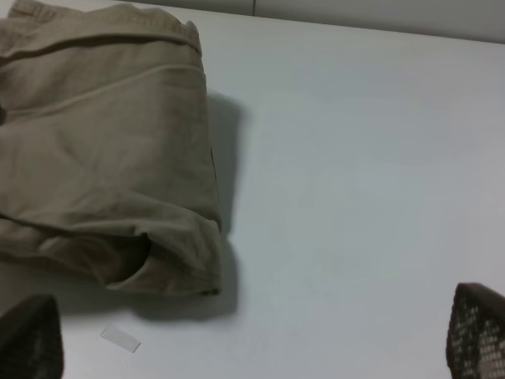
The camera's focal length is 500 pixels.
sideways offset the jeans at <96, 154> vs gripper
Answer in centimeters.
left by 11.0 cm
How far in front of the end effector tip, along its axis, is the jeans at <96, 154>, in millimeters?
271 mm
